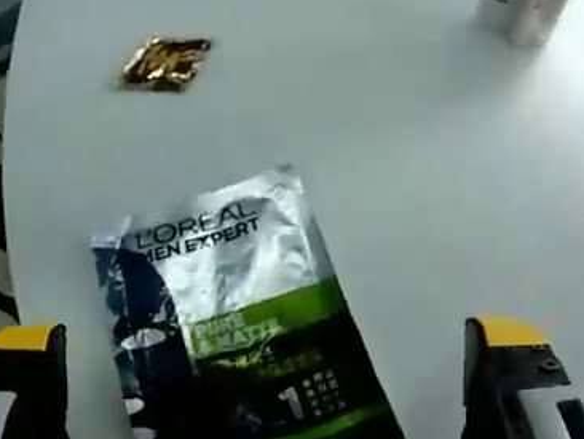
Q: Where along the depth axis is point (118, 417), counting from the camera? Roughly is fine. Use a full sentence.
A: From the lens, point (118, 417) is about 127 millimeters away.
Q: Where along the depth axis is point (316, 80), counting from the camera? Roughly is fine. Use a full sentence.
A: From the lens, point (316, 80) is about 211 millimeters away.
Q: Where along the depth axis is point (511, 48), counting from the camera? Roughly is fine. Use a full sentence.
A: From the lens, point (511, 48) is about 236 millimeters away.
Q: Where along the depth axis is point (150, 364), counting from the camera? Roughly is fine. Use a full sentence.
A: From the lens, point (150, 364) is about 138 millimeters away.
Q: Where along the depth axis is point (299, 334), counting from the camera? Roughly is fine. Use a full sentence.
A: From the lens, point (299, 334) is about 145 millimeters away.
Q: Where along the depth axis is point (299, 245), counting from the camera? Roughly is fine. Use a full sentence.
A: From the lens, point (299, 245) is about 164 millimeters away.
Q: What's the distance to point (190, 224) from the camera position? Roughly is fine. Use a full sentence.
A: The camera sees point (190, 224) at a depth of 169 millimeters.
